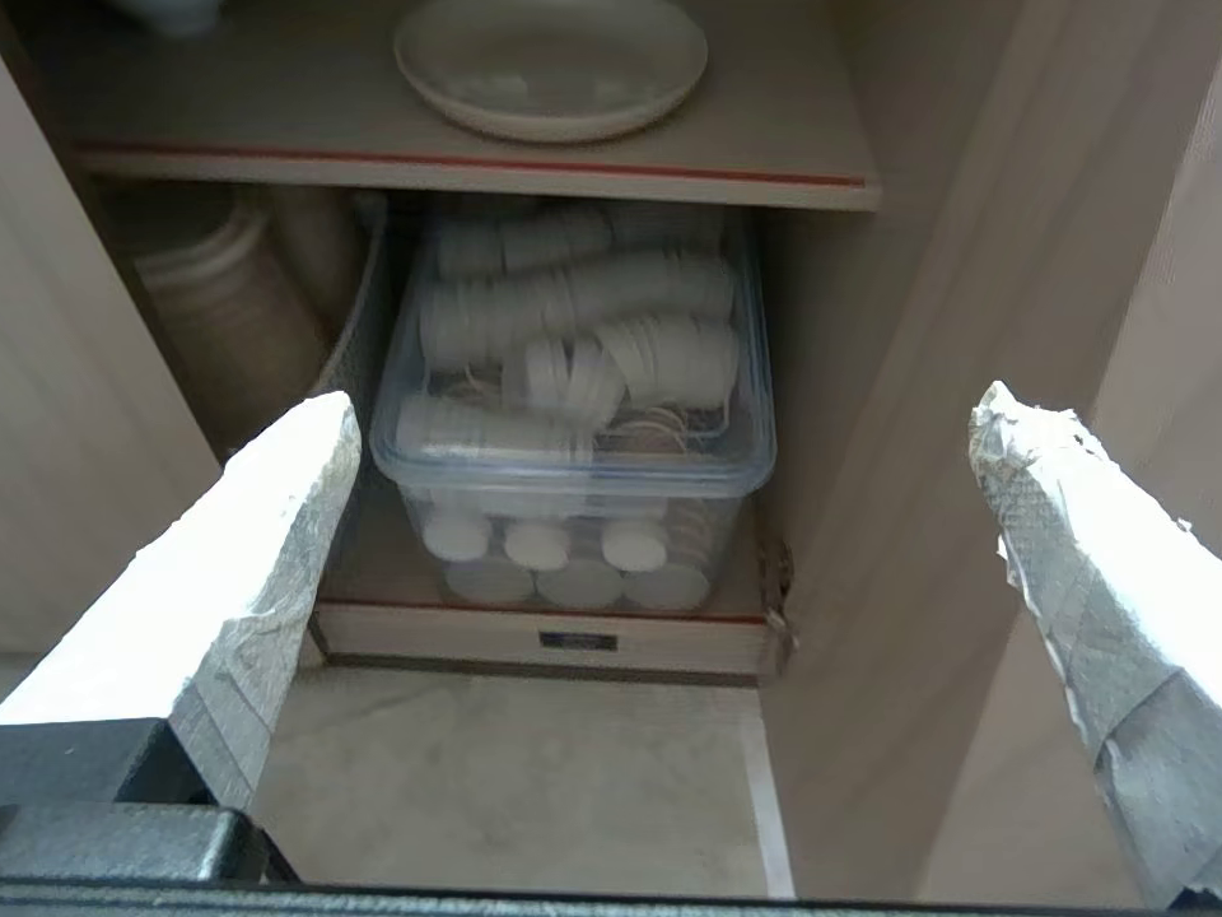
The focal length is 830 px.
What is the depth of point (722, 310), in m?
0.74
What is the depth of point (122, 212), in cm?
57.9
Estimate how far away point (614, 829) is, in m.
0.74
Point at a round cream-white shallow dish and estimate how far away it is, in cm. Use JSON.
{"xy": [550, 64], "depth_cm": 57.9}
